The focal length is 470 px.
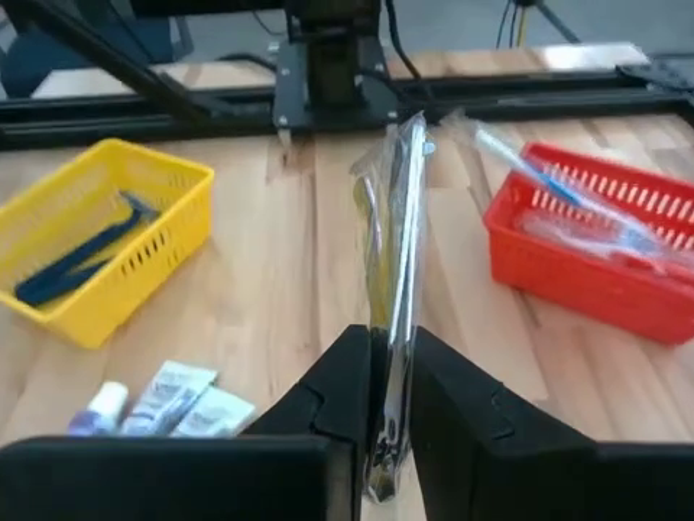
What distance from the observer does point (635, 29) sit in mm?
2864

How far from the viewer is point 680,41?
2.729 metres

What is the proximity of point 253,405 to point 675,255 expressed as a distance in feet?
0.869

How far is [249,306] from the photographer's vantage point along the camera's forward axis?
1.078ft

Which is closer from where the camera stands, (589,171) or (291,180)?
(589,171)

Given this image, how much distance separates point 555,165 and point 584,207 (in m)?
0.043

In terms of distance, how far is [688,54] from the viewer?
2.593 meters

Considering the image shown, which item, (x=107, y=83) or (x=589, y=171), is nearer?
(x=589, y=171)

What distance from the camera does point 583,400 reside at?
0.274 metres

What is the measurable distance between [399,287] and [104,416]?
22.3 centimetres

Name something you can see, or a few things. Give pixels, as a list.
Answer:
- slim clear-wrapped packet (399, 217)
- clear packet (393, 311)

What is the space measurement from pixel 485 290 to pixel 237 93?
0.342 m

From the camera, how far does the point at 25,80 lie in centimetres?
131.7

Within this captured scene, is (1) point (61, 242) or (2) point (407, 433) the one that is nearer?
(2) point (407, 433)

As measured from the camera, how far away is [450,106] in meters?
0.486

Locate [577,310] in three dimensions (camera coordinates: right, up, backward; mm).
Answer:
(157, -34, -316)

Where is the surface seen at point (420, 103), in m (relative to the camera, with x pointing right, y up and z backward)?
(0.076, 0.163, -0.486)

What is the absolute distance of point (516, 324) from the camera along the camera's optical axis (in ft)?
1.027
